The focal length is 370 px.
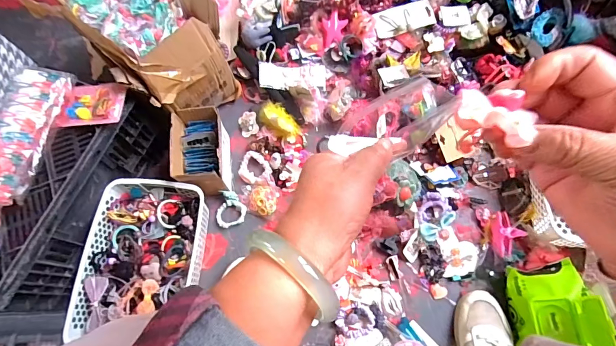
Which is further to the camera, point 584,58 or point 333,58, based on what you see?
point 333,58

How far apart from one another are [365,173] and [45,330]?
636 millimetres

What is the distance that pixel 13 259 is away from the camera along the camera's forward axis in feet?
1.911

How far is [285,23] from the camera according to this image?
2.902ft

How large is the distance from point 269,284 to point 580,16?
3.345 ft

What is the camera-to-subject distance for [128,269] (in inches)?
26.10

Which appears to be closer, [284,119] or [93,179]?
[93,179]

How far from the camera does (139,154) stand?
2.485 feet

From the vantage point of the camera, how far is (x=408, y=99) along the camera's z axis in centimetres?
75.9

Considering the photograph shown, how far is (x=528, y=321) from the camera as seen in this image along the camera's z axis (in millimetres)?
622

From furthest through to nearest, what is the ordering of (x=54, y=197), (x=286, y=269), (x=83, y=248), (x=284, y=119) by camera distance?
(x=284, y=119) → (x=83, y=248) → (x=54, y=197) → (x=286, y=269)

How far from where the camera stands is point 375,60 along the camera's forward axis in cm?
82.6

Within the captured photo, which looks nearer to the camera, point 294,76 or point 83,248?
point 83,248

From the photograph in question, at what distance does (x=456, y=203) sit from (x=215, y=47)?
560 mm

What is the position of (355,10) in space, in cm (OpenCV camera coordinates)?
(11.0, -37.8, 86.9)

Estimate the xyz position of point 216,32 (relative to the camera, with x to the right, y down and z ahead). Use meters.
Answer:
(-0.165, -0.254, 0.675)

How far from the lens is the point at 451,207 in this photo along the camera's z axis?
2.433 ft

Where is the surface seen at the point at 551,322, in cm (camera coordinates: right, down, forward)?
(38.5, 23.6, 59.2)

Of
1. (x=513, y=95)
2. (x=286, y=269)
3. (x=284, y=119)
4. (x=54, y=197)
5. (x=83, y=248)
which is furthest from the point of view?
(x=284, y=119)

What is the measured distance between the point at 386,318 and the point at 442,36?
0.616m

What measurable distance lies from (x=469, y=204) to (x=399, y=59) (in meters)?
0.341

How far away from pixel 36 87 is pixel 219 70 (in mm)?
304

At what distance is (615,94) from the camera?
193 millimetres
